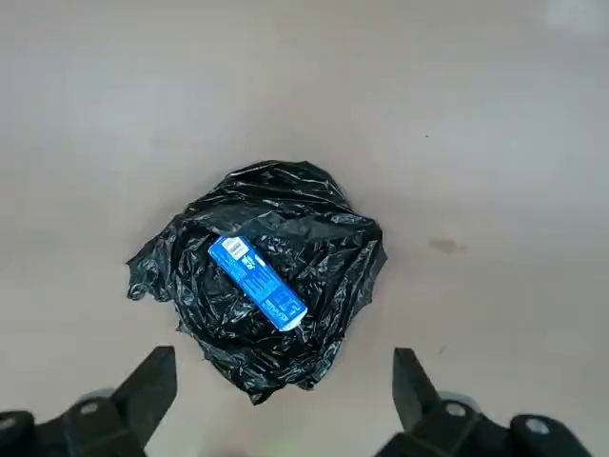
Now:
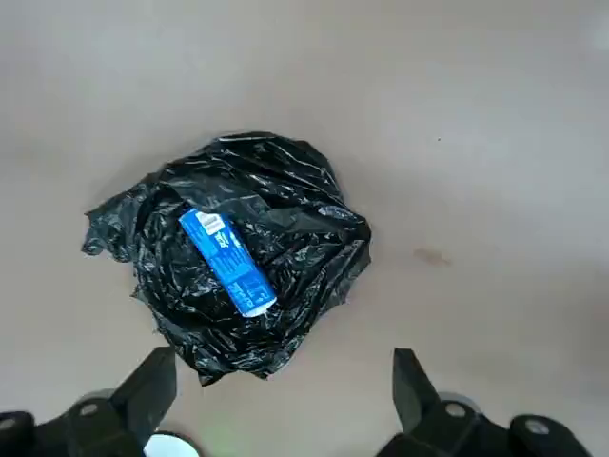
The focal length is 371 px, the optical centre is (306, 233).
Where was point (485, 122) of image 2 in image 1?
[466, 112]
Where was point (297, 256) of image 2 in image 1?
[319, 267]
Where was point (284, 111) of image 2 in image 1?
[282, 140]
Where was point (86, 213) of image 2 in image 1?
[126, 263]
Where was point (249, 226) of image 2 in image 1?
[271, 247]
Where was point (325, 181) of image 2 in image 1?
[331, 192]
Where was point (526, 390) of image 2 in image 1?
[574, 363]
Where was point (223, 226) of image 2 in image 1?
[247, 249]
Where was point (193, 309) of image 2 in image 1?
[234, 335]
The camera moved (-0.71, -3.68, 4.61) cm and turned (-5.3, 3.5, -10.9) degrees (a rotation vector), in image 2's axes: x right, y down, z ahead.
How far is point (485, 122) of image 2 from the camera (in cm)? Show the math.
Same point in image 1: (466, 112)
Lens distortion: small
Corrected for the turn = (466, 112) rotated by (5.3, -3.5, 10.9) degrees = (467, 108)
Shift in x = 467 − 485 = -18 px
Pixels from centre = 467 − 306 = 161 px
Depth = (focal length × move right − pixels from centre × move ahead) ÷ shift = (371 × (-0.71) − 161 × 4.61) ÷ (-18) = (-263.41 − 742.21) ÷ (-18) = -1005.62 ÷ (-18) = 55.9 cm
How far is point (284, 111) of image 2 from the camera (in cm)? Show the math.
Same point in image 1: (282, 140)
Lens distortion: small
Corrected for the turn = (282, 140) rotated by (5.3, -3.5, 10.9) degrees = (280, 97)
Shift in y = 97 − 111 = -14 px
Pixels from centre = 97 − 233 = -136 px
Depth = (focal length × move down − pixels from centre × move ahead) ÷ shift = (371 × (-3.68) − (-136) × 4.61) ÷ (-14) = (-1365.28 − (-626.96)) ÷ (-14) = -738.32 ÷ (-14) = 52.7 cm
